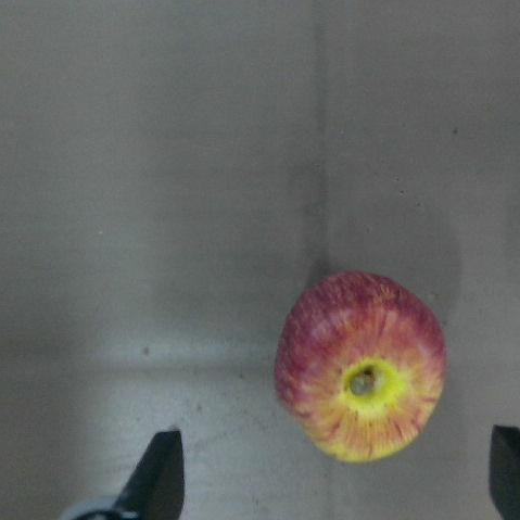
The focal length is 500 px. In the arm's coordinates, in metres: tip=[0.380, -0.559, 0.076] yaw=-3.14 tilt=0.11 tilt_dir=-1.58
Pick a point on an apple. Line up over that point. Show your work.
Apple: at (360, 362)
Going straight down, the gripper lands at: (331, 427)
Error right in the picture ≈ 0.011 m
Error up in the picture ≈ 0.023 m
Picture right, in the arm's axes = (cos(yaw), sin(yaw)) = (cos(-3.14), sin(-3.14)) = (-1.000, -0.002)
Picture up, in the arm's axes = (-sin(yaw), cos(yaw)) = (0.002, -1.000)
Move = error right × picture right + error up × picture up = 0.011 × (-1.000, -0.002) + 0.023 × (0.002, -1.000) = (-0.011, -0.023) m
Goal = tip + move = (0.380, -0.559) + (-0.011, -0.023) = (0.369, -0.582) m
Distance to move = √((-0.011)² + (-0.023)²) = 0.025 m
Lined up before moving (within 0.02 m)? 0.025 ≥ 0.02, so no
